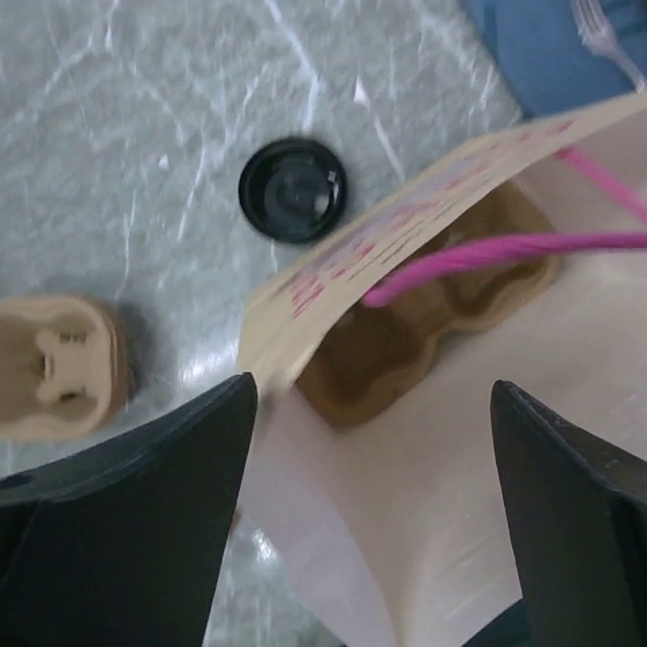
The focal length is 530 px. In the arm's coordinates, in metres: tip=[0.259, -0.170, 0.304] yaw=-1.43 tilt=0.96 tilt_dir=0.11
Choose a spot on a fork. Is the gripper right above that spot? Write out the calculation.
Fork: pixel (597, 34)
Going straight down, the gripper lands at: (374, 376)
Error right in the image ≈ 0.188 m
Error up in the image ≈ 0.292 m
Image right, in the arm's axes = (cos(yaw), sin(yaw)) = (cos(-1.43), sin(-1.43)) = (0.140, -0.990)
Image up, in the arm's axes = (-sin(yaw), cos(yaw)) = (0.990, 0.140)
Move = error right × image right + error up × image up = 0.188 × (0.140, -0.990) + 0.292 × (0.990, 0.140) = (0.315, -0.145) m
New position = tip + move = (0.259, -0.170) + (0.315, -0.145) = (0.574, -0.315) m
Distance to move = √(0.315² + (-0.145)²) = 0.347 m
Lined up (within 0.02 m)? 0.347 ≥ 0.02, so no
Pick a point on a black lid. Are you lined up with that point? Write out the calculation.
Black lid: pixel (294, 178)
Going straight down, the gripper lands at: (374, 376)
Error right in the image ≈ -0.068 m
Error up in the image ≈ 0.163 m
Image right, in the arm's axes = (cos(yaw), sin(yaw)) = (cos(-1.43), sin(-1.43)) = (0.140, -0.990)
Image up, in the arm's axes = (-sin(yaw), cos(yaw)) = (0.990, 0.140)
Move = error right × image right + error up × image up = -0.068 × (0.140, -0.990) + 0.163 × (0.990, 0.140) = (0.152, 0.090) m
New position = tip + move = (0.259, -0.170) + (0.152, 0.090) = (0.411, -0.080) m
Distance to move = √(0.152² + 0.090²) = 0.177 m
Lined up (within 0.02 m)? 0.177 ≥ 0.02, so no
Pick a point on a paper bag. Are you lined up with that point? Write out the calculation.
Paper bag: pixel (392, 580)
Going straight down, the gripper lands at: (374, 376)
Error right in the image ≈ 0.010 m
Error up in the image ≈ -0.082 m
Image right, in the arm's axes = (cos(yaw), sin(yaw)) = (cos(-1.43), sin(-1.43)) = (0.140, -0.990)
Image up, in the arm's axes = (-sin(yaw), cos(yaw)) = (0.990, 0.140)
Move = error right × image right + error up × image up = 0.010 × (0.140, -0.990) + (-0.082) × (0.990, 0.140) = (-0.080, -0.021) m
New position = tip + move = (0.259, -0.170) + (-0.080, -0.021) = (0.179, -0.191) m
Distance to move = √((-0.080)² + (-0.021)²) = 0.083 m
Lined up (within 0.02 m)? 0.083 ≥ 0.02, so no
